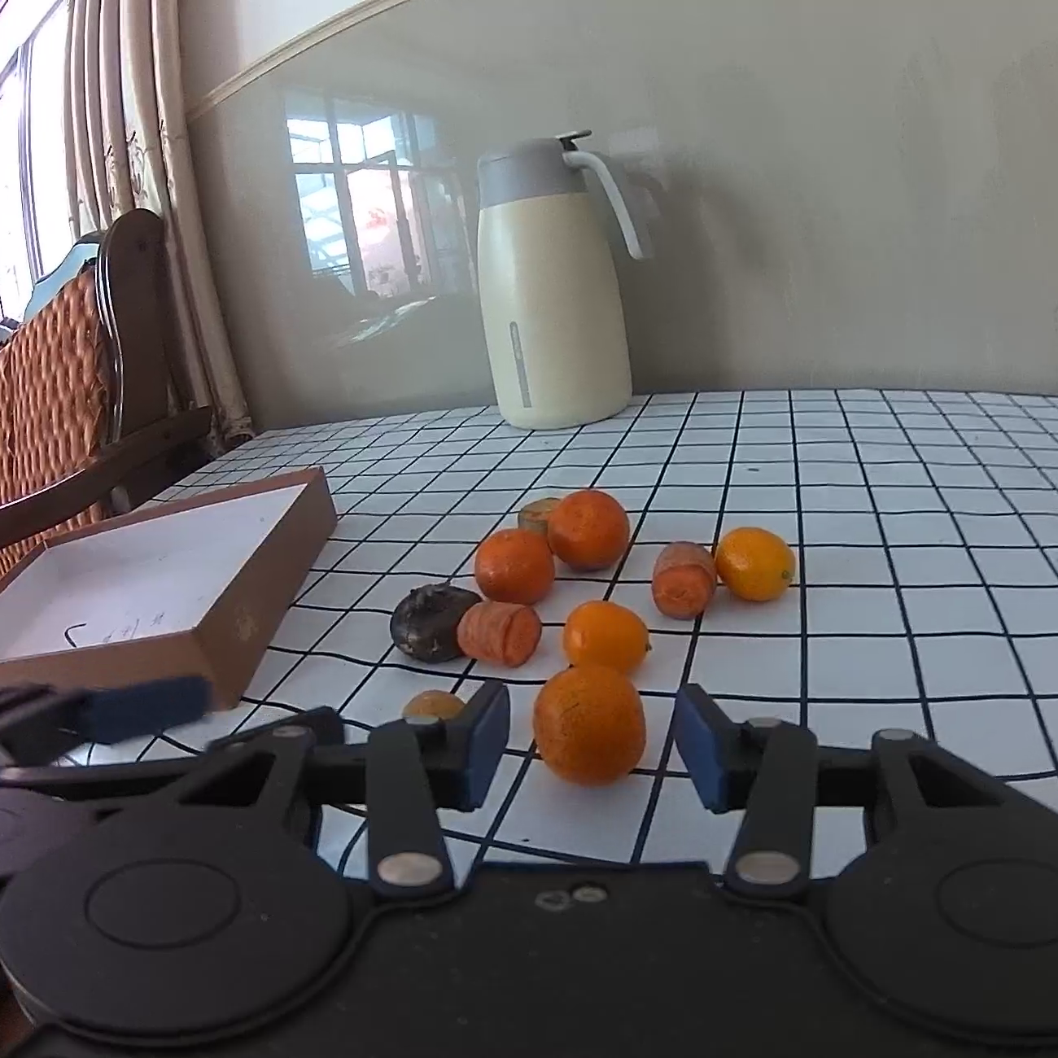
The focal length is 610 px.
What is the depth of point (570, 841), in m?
0.174
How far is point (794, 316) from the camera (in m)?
0.566
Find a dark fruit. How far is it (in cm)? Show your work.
Pixel: (422, 626)
Opposite edges: (418, 659), (444, 583)
Size in the image = √((444 - 418)² + (659 - 583)²) = 80 px
True size ≈ 3.6 cm
Depth = focal length · true size / size in the image = 610 · 3.6 / 80 = 27.4 cm
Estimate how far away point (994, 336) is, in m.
0.505
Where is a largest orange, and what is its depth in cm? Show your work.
Pixel: (589, 725)
Opposite edges: (533, 733), (644, 718)
Size in the image = √((644 - 533)² + (733 - 718)²) = 112 px
True size ≈ 3.5 cm
Depth = focal length · true size / size in the image = 610 · 3.5 / 112 = 19.1 cm
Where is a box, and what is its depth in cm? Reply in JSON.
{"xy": [182, 585], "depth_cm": 36.9}
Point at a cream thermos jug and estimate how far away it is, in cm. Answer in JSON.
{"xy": [548, 284], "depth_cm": 49.1}
